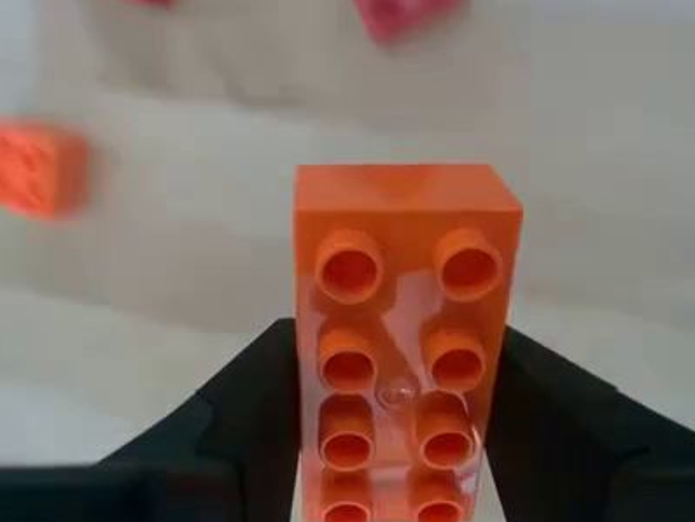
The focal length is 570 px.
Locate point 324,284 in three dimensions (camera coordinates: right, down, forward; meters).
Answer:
(-0.003, 0.003, 0.077)

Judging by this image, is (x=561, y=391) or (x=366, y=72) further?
(x=366, y=72)

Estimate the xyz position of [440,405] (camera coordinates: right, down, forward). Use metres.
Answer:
(0.015, 0.023, 0.090)

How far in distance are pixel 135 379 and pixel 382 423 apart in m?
0.191

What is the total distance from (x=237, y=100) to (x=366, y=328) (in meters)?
0.148

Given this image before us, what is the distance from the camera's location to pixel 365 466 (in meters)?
0.090

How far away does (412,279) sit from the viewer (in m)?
0.081

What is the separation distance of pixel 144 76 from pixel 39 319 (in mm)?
123

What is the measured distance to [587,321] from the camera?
207 mm

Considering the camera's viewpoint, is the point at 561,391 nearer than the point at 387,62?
Yes

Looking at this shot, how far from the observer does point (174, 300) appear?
0.776 ft

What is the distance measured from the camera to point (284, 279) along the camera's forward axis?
224 millimetres

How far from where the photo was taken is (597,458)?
64 millimetres

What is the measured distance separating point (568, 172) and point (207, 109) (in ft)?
0.431

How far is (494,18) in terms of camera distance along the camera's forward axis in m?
0.184

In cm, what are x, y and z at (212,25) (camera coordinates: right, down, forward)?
(-4.9, -8.5, 20.1)

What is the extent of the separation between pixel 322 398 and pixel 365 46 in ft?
0.465

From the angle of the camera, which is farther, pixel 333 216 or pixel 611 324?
pixel 611 324

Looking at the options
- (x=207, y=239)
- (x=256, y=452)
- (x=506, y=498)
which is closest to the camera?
(x=256, y=452)

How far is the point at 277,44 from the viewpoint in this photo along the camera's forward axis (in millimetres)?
199

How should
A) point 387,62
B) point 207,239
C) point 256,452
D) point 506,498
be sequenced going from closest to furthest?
1. point 256,452
2. point 506,498
3. point 387,62
4. point 207,239

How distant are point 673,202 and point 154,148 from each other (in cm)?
18.7

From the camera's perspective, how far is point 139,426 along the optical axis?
0.850ft
